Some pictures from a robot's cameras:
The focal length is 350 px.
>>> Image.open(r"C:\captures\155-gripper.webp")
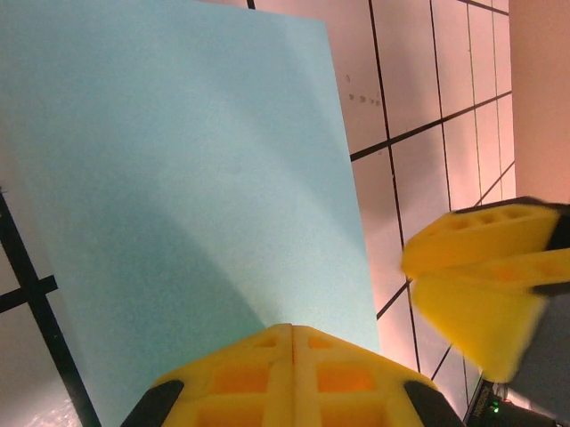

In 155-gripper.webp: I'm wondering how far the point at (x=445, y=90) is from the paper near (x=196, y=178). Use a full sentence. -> The direct distance between the paper near (x=196, y=178) and the point at (x=445, y=90) works out to 26.1 cm.
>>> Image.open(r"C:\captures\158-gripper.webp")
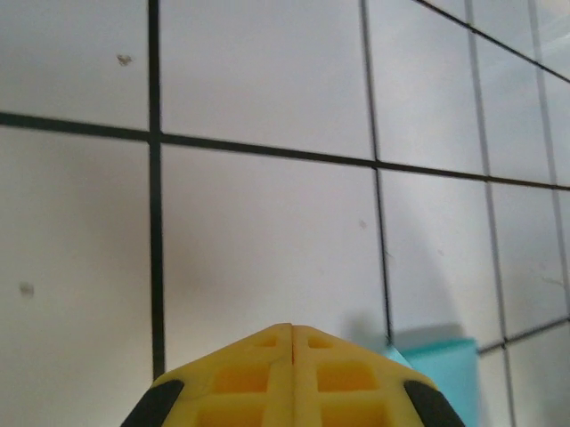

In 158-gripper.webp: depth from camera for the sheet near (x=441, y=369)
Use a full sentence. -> Looking through the camera, the sheet near (x=441, y=369) is about 16.8 cm away.
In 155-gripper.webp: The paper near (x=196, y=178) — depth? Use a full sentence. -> The range from the camera to the paper near (x=196, y=178) is 12.1 cm.
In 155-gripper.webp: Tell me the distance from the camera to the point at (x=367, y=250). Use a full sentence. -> Measured from the camera, the point at (x=367, y=250) is 20.7 cm away.
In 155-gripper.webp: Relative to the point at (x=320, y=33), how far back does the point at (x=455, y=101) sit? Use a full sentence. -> Relative to the point at (x=320, y=33), the point at (x=455, y=101) is further back by 14.6 cm.
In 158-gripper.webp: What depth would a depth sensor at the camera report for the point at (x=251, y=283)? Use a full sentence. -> Seen from the camera, the point at (x=251, y=283) lies at a depth of 12.3 cm.
